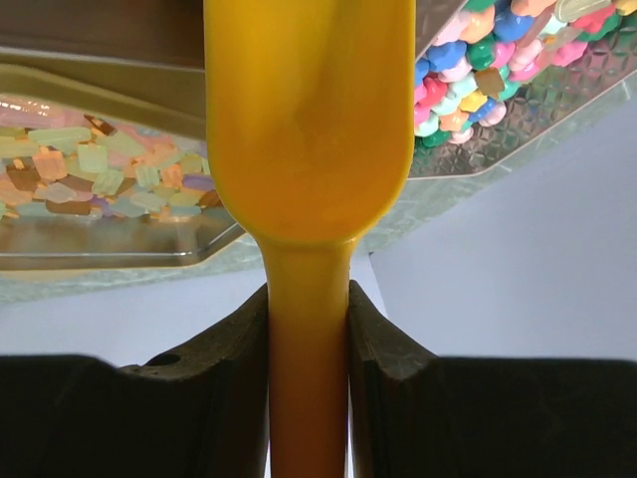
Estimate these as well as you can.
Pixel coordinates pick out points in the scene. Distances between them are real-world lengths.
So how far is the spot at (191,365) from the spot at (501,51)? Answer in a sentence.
The distance is about 26.1 cm.
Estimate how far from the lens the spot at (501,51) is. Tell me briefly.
About 24.3 cm.
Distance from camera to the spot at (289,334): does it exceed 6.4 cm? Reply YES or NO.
YES
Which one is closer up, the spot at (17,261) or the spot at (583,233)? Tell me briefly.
The spot at (17,261), I think.
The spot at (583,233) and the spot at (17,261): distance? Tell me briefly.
Roughly 57.8 cm.
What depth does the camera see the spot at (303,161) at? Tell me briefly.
Roughly 10.1 cm.
